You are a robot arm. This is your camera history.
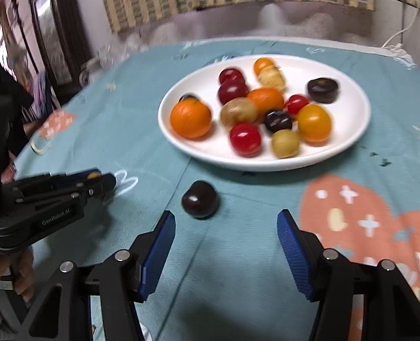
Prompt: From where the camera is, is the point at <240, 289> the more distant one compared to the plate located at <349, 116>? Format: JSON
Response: {"value": false}

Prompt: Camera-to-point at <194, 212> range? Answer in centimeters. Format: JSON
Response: {"value_cm": 16.0}

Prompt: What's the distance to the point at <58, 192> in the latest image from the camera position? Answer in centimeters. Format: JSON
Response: {"value_cm": 13.8}

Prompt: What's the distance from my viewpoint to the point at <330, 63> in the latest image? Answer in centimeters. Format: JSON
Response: {"value_cm": 31.5}

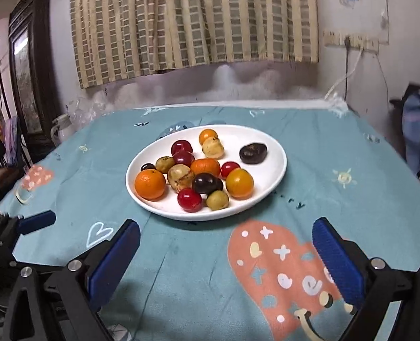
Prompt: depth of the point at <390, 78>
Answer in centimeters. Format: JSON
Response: {"value_cm": 75.6}

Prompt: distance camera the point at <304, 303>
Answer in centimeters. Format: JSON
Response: {"value_cm": 14.7}

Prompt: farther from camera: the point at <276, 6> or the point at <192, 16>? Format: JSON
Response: {"value": "point at <192, 16>"}

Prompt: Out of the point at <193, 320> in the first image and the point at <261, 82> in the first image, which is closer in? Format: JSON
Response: {"value": "point at <193, 320> in the first image"}

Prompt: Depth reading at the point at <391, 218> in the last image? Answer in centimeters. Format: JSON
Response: {"value_cm": 18.7}

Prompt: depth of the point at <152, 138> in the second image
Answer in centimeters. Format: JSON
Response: {"value_cm": 49.4}

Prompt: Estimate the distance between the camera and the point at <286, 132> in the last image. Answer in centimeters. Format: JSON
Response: {"value_cm": 42.0}

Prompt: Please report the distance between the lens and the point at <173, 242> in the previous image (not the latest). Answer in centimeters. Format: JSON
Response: {"value_cm": 16.0}

